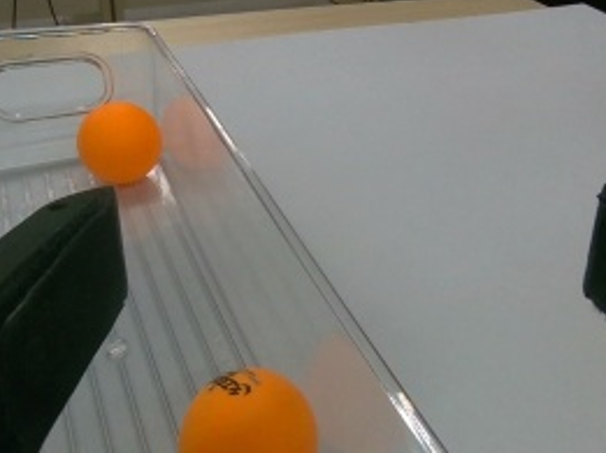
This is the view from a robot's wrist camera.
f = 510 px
<question>How far from the orange ball seen at (117, 131) is the tray seen at (233, 307), in meters? Reply in plain English.</question>
<answer>The estimated distance from the orange ball seen at (117, 131) to the tray seen at (233, 307) is 0.098 m.</answer>
<question>Give me the width of the orange ball seen at (117, 131), please. Answer in meters. Reply in plain English.</question>
<answer>The width of the orange ball seen at (117, 131) is 0.038 m.</answer>
<question>Looking at this photo, what's the depth of the orange ball seen at (117, 131), in meters? Reply in plain English.</question>
<answer>The range from the camera to the orange ball seen at (117, 131) is 0.234 m.</answer>
